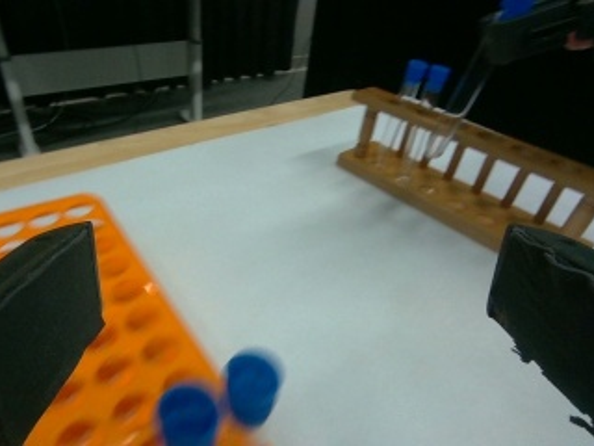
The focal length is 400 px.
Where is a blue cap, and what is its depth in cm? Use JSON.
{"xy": [186, 404], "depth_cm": 10.0}
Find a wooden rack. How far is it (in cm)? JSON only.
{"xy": [477, 214], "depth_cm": 37.4}
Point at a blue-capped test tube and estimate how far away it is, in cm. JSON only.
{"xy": [418, 65], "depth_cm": 36.1}
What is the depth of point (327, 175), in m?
0.441
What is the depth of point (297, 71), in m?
2.817
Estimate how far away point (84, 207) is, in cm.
29.4
